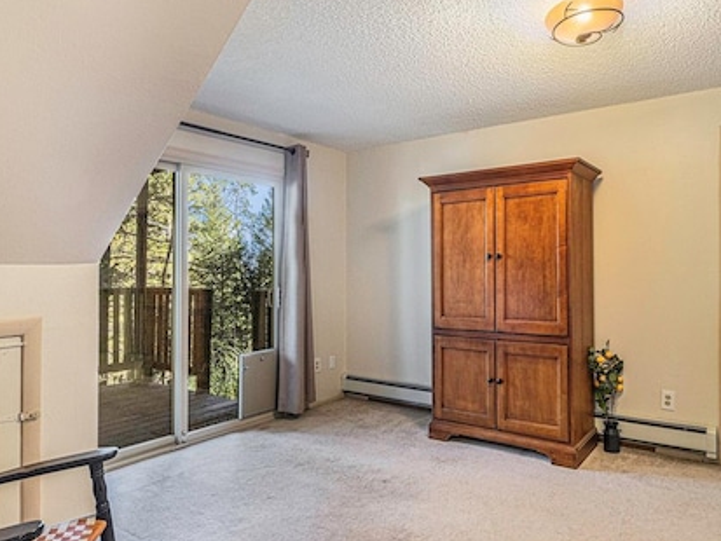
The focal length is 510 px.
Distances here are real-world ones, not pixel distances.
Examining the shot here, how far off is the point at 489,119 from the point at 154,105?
2794 mm

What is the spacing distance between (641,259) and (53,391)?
3.36 meters

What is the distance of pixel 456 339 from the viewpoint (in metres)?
3.49

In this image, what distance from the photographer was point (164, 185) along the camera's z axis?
11.7 ft

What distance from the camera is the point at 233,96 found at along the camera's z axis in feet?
11.1

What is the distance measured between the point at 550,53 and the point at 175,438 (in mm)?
3344

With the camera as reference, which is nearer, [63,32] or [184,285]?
[63,32]

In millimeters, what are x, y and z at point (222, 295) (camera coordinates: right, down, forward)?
(-1031, 192, 3927)

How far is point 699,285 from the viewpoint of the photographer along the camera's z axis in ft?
10.3

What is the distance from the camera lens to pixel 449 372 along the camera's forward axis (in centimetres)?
353

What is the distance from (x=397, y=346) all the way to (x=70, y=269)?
9.87 feet

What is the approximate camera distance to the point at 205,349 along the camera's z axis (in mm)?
3801

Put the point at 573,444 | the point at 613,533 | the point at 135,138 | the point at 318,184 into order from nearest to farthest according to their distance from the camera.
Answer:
the point at 135,138 → the point at 613,533 → the point at 573,444 → the point at 318,184

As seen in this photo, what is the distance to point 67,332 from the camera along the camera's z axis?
1.99m

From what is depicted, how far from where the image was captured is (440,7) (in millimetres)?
2239

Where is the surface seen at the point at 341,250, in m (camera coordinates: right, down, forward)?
(-0.17, -0.19, 4.89)

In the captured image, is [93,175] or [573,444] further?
[573,444]

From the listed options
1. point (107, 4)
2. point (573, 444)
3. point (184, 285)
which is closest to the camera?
point (107, 4)

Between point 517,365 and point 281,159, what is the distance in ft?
8.10

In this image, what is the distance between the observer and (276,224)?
4303 millimetres

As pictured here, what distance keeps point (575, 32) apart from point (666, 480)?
2.41 m

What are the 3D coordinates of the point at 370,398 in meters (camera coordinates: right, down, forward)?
(0.10, 1.17, 4.67)

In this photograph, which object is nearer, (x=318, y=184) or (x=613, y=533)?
(x=613, y=533)
